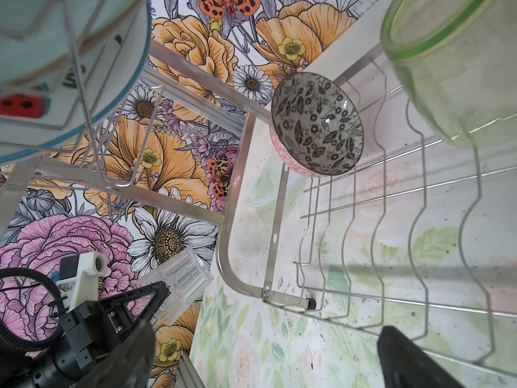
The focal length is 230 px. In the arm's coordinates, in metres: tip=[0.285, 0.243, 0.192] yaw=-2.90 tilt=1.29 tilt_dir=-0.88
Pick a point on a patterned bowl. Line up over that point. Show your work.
Patterned bowl: pixel (315, 117)
Where the gripper would land: (456, 351)
Error right in the picture ≈ -0.032 m
Error up in the picture ≈ 0.247 m
Picture right, in the arm's axes = (cos(yaw), sin(yaw)) = (cos(-2.90), sin(-2.90)) = (-0.971, -0.239)
Picture up, in the arm's axes = (-sin(yaw), cos(yaw)) = (0.239, -0.971)
Move = error right * picture right + error up * picture up = -0.032 * (-0.971, -0.239) + 0.247 * (0.239, -0.971) = (0.090, -0.232) m
Target = tip + move = (0.285, 0.243) + (0.090, -0.232) = (0.375, 0.011) m
Length of the move = sqrt(0.090^2 + (-0.232)^2) = 0.249 m
Lined up to begin with (within 0.02 m)? 0.249 >= 0.02, so no
